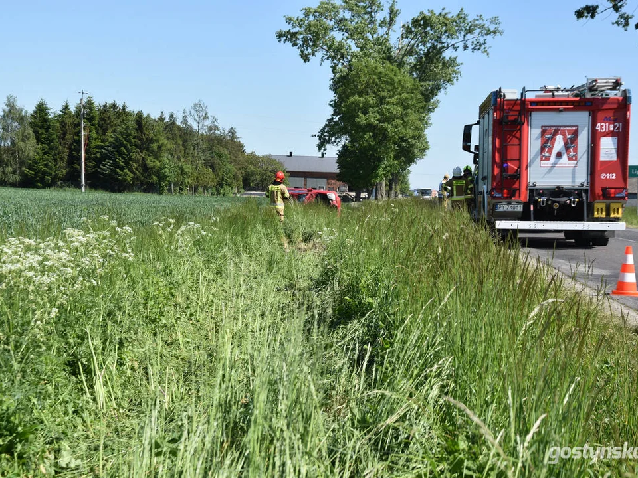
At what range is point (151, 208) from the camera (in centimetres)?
2085

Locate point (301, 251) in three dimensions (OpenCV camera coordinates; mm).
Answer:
(-328, 229, 11316)

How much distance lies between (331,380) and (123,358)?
76.8 inches

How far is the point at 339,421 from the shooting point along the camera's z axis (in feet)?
10.2

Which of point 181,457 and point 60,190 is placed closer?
point 181,457

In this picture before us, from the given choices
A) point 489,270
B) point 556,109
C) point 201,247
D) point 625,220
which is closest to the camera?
point 489,270

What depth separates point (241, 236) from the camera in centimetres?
1108

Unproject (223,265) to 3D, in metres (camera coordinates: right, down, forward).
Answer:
(-1.27, 0.36, 8.12)

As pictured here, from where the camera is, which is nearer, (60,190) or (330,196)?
(330,196)

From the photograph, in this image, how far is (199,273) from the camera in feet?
24.6

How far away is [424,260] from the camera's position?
532cm

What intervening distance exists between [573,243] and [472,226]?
34.5 ft

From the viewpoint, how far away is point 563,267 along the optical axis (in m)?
10.2

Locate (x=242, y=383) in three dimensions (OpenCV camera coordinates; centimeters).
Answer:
(-40, 76, 320)

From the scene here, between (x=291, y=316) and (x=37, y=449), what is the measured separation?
5.93 feet

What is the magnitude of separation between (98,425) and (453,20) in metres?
47.0

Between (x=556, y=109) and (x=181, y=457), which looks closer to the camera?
(x=181, y=457)

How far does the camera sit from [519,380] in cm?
242

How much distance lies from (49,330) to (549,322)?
3.17 m

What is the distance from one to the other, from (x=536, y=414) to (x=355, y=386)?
4.17 ft

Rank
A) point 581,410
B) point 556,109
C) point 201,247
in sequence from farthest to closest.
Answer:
point 556,109
point 201,247
point 581,410

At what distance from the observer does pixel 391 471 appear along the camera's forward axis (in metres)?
2.68

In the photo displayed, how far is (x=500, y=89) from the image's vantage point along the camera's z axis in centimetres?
1371
